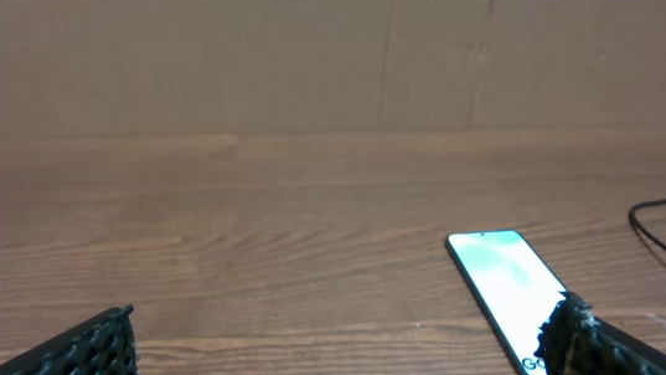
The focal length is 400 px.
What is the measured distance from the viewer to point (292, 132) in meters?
0.620

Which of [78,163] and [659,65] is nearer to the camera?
[78,163]

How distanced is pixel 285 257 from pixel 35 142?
1.488 ft

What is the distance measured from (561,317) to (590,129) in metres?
0.693

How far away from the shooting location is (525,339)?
28.7cm

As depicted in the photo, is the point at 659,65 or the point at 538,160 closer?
the point at 538,160

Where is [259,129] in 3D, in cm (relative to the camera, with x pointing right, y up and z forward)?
(-11.2, 8.8, 61.4)

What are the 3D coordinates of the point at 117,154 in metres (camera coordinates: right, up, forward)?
(-0.292, 0.044, 0.540)

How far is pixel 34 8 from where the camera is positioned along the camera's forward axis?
508 millimetres

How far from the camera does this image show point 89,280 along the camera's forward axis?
1.106 ft

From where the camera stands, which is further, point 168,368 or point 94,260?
point 94,260

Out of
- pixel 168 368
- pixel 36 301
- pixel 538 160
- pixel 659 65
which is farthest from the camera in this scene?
pixel 659 65

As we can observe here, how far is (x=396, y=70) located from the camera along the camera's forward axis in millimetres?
593

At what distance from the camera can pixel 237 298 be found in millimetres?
323

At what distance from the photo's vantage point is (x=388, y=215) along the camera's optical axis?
0.431 meters

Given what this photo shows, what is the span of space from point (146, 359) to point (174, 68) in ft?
1.360

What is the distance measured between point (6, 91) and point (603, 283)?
0.749 m

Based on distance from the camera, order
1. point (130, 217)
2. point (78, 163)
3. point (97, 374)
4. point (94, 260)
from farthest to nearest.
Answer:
point (78, 163)
point (130, 217)
point (94, 260)
point (97, 374)

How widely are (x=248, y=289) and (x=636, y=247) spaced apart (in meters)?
0.373

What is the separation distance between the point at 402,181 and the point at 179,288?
0.924ft

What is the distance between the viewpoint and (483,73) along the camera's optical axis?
1.998ft

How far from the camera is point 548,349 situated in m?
0.093

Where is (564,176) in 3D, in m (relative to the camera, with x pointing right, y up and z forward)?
(0.297, 0.013, 0.516)
